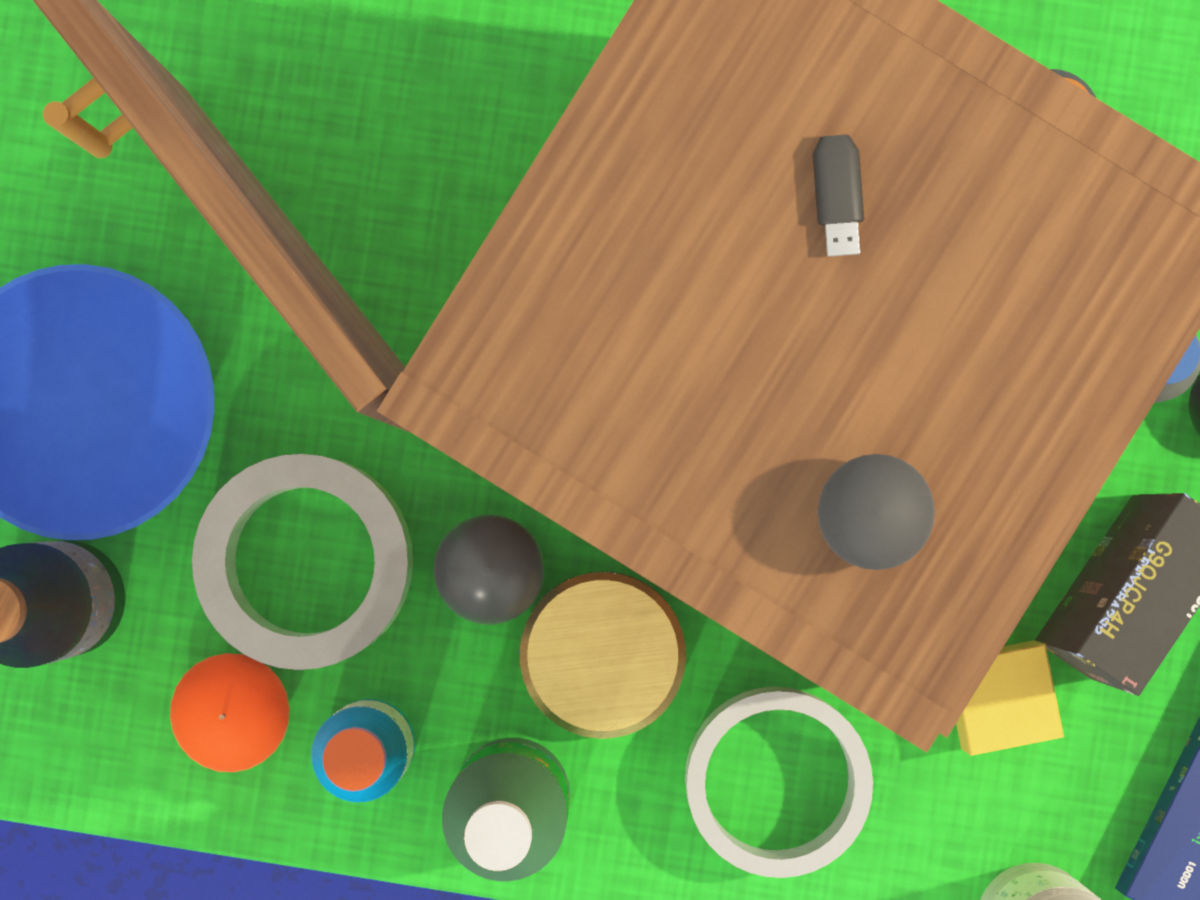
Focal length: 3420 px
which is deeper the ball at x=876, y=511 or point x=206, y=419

point x=206, y=419

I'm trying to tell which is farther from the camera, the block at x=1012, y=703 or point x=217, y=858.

point x=217, y=858

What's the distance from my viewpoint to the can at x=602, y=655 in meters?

1.74

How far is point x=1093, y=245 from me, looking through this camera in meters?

1.28

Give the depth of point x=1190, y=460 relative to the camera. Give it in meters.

1.78

